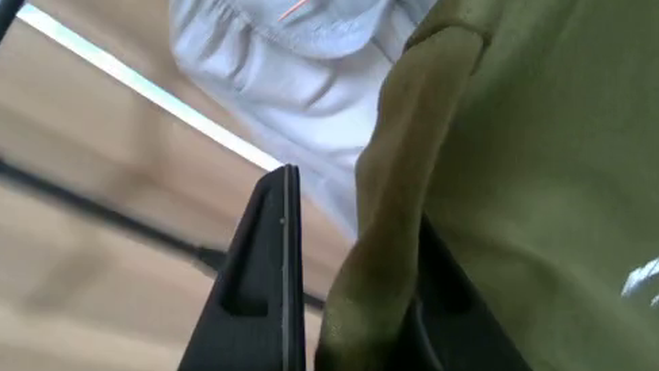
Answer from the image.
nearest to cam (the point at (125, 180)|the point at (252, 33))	point at (252, 33)
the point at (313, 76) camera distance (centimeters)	53.5
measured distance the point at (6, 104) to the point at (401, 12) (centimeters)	52.4
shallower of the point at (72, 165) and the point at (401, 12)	point at (401, 12)
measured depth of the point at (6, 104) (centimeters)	55.5
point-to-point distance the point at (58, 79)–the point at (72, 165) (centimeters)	12.5
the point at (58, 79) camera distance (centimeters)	59.2
